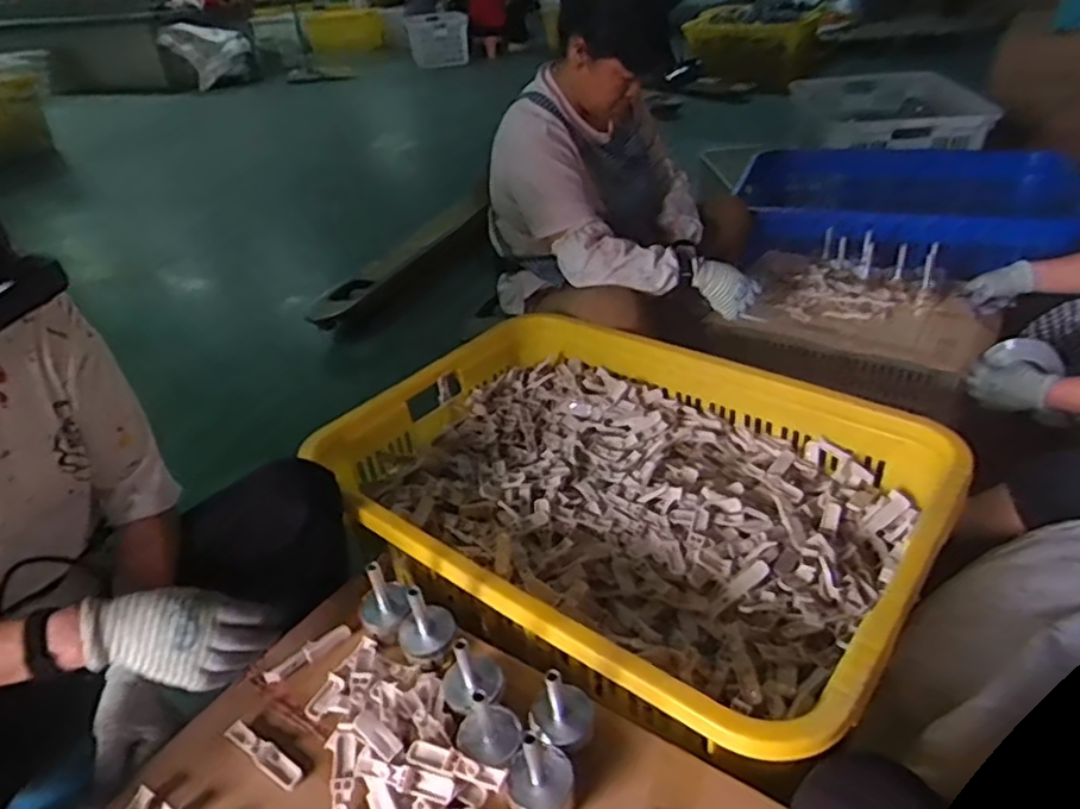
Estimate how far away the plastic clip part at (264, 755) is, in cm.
73.9
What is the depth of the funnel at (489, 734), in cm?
68.9
